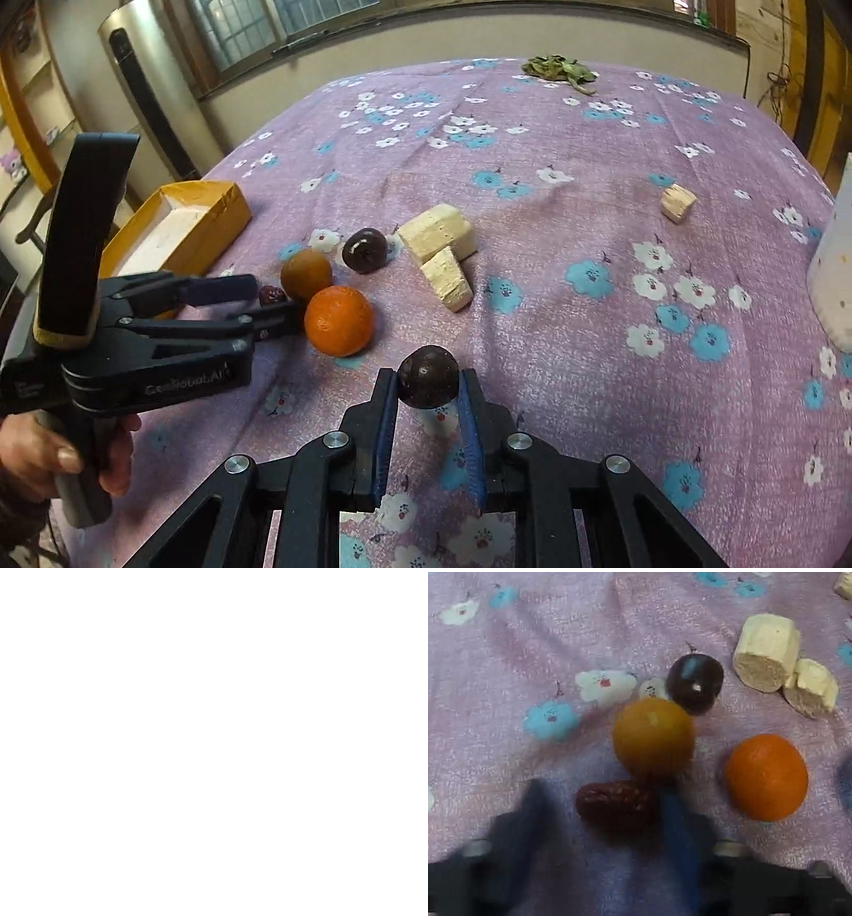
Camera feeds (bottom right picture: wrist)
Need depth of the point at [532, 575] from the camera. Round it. The point at [532, 575] sits about 18 centimetres away.
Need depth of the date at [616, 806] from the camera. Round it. The date at [616, 806] sits about 11 centimetres away.
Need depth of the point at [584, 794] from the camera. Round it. The point at [584, 794] sits about 12 centimetres away.
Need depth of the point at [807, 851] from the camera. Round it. The point at [807, 851] sits about 13 centimetres away.
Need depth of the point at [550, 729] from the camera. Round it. The point at [550, 729] sits about 14 centimetres away.
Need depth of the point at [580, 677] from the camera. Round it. The point at [580, 677] sits about 15 centimetres away.
